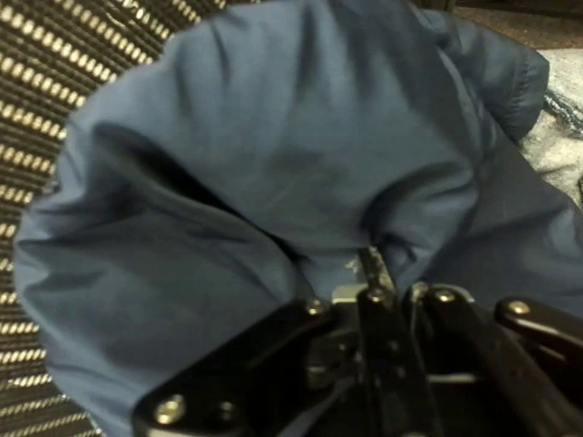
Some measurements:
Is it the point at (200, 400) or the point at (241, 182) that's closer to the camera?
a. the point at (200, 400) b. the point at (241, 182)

a.

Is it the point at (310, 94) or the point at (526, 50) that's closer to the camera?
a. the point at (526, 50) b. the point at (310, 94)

b.

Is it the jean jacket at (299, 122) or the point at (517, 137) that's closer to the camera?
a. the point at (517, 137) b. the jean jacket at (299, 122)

b.

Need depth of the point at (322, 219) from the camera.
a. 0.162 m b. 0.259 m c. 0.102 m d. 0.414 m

a.

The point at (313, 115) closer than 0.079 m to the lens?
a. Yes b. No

b.

